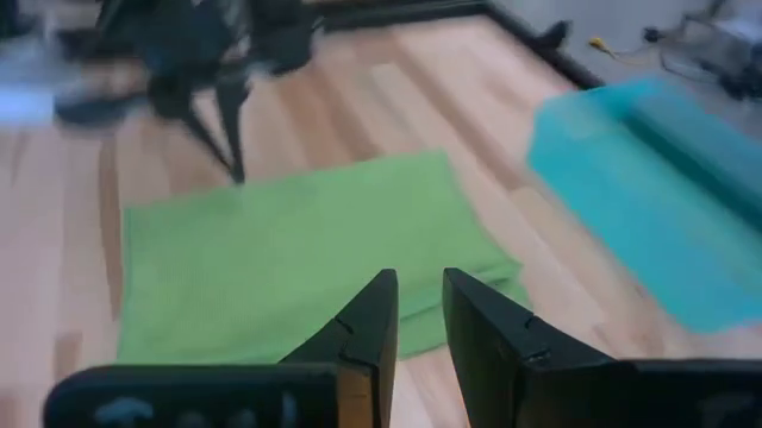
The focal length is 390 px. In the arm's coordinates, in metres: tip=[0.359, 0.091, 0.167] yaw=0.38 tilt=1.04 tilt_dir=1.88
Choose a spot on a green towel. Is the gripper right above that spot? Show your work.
Green towel: at (253, 257)
Going straight down, the gripper lands at: (368, 419)
Error right in the image ≈ -0.099 m
Error up in the image ≈ 0.121 m
Image right, in the arm's axes = (cos(yaw), sin(yaw)) = (cos(0.38), sin(0.38)) = (0.929, 0.371)
Image up, in the arm's axes = (-sin(yaw), cos(yaw)) = (-0.371, 0.929)
Move = error right * image right + error up * image up = -0.099 * (0.929, 0.371) + 0.121 * (-0.371, 0.929) = (-0.137, 0.076) m
Goal = tip + move = (0.359, 0.091) + (-0.137, 0.076) = (0.222, 0.167) m
Length of the move = sqrt((-0.137)^2 + 0.076^2) = 0.157 m
Lined up (within 0.02 m)? 0.157 >= 0.02, so no
